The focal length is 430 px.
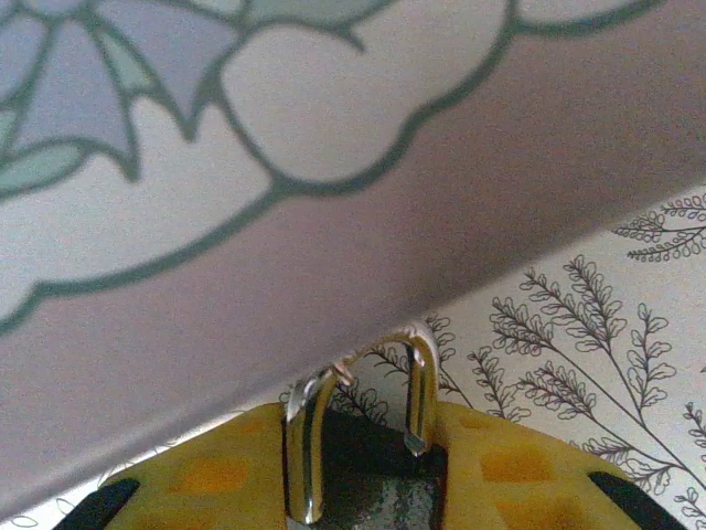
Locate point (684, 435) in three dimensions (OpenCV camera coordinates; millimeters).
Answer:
(73, 38, 94)

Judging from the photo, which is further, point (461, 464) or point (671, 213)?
point (671, 213)

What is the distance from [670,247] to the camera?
9.6cm

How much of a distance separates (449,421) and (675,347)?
56mm

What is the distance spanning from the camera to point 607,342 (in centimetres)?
9.6

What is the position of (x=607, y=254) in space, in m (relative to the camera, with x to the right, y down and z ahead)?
(0.057, -0.002, 0.097)

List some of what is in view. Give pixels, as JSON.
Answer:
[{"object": "silvery shackle", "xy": [419, 381]}, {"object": "padlock", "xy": [370, 486]}]

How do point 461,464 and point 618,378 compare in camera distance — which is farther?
point 618,378

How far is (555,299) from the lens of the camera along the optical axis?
97 mm

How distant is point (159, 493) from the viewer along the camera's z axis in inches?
2.50

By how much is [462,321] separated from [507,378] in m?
0.02

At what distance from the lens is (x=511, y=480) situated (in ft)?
0.22

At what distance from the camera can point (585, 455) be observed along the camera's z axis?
69 millimetres

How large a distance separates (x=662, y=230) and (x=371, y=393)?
0.08 m

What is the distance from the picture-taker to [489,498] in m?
0.06

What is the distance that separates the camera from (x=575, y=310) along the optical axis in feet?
0.32

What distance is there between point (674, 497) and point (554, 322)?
0.149 feet
